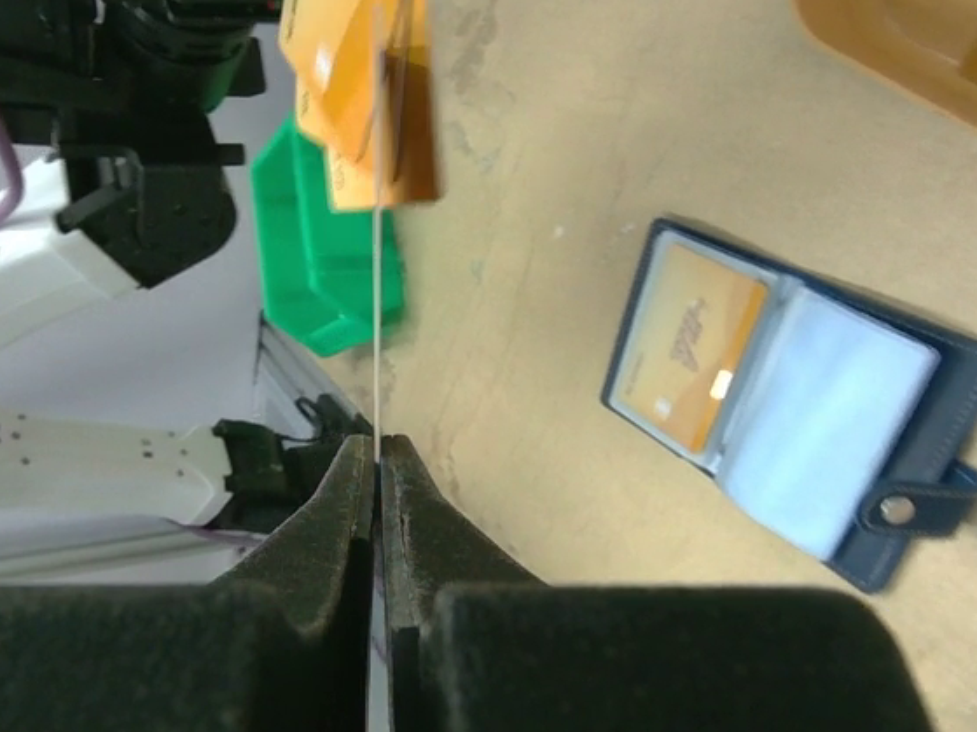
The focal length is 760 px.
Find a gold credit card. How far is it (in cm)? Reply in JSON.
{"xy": [698, 313], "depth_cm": 34.2}
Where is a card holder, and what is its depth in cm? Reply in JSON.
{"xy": [801, 483], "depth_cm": 30.2}
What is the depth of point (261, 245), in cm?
67.0
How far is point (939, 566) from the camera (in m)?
0.270
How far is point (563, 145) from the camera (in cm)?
42.9
